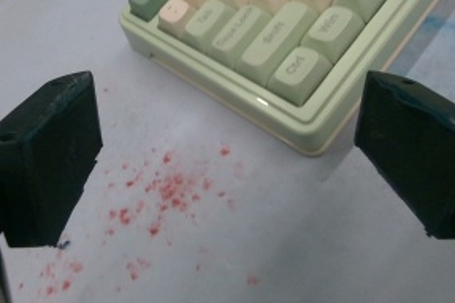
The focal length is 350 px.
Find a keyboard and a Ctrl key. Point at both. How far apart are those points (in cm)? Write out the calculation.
Keyboard: at (279, 7), depth: about 16.2 cm
Ctrl key: at (300, 73), depth: about 13.7 cm
Gap across the image: about 3.4 cm
Depth gap = 16.2 - 13.7 = 2.5 cm
Total distance = sqrt(gap across the image^2 + depth gap^2) = sqrt(3.4^2 + 2.5^2) = 4.2 cm
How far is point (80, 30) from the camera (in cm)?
27.3
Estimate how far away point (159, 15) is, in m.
0.181
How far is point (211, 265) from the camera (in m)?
0.145
